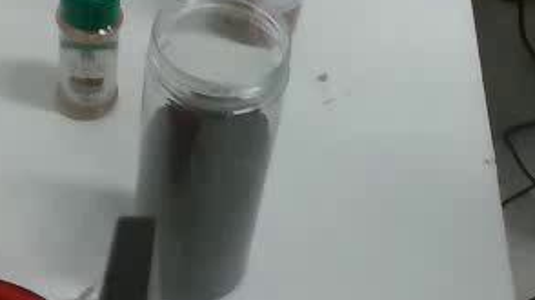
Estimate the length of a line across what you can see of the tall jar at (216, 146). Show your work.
True size ≈ 5.8 cm
Endpoints: (143, 139), (269, 152)
Size in pixels = √((269 - 143)² + (152 - 139)²) = 127 px
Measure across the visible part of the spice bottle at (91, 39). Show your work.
True size ≈ 3.1 cm
Endpoints: (60, 39), (117, 39)
Size in pixels = 117 - 60 = 57 px
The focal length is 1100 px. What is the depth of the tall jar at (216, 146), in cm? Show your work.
Distance from the camera = focal length · true size / size in pixels = 1100 · 5.8 / 127 = 50.2 cm
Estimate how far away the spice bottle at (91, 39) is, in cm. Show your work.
Distance from the camera = focal length · true size / size in pixels = 1100 · 3.1 / 57 = 59.8 cm
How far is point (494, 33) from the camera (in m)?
1.540
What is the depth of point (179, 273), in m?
0.562
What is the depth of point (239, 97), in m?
0.462
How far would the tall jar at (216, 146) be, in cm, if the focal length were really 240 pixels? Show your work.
Distance from the camera = focal length · true size / size in pixels = 240 · 5.8 / 127 = 11.0 cm
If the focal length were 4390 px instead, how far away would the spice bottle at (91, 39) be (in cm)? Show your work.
Distance from the camera = focal length · true size / size in pixels = 4390 · 3.1 / 57 = 238.8 cm
